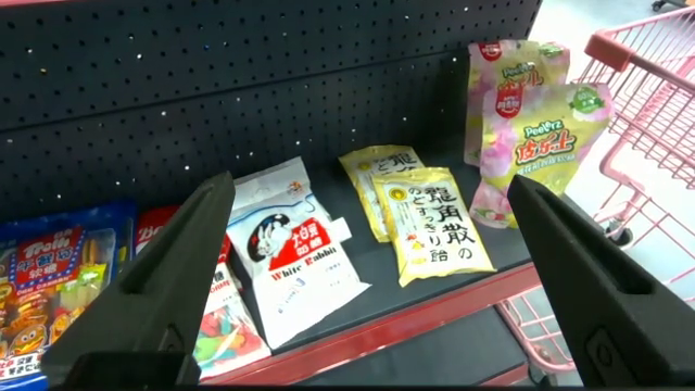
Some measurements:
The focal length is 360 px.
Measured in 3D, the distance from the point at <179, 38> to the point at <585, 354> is 47.3 cm.
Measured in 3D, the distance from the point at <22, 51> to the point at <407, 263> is 48.7 cm.
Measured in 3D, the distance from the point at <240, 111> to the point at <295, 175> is 11.8 cm.
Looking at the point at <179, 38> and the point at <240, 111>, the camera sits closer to the point at <179, 38>.
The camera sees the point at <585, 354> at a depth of 8.7 cm.
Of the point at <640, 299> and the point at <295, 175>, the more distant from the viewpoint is the point at <295, 175>.
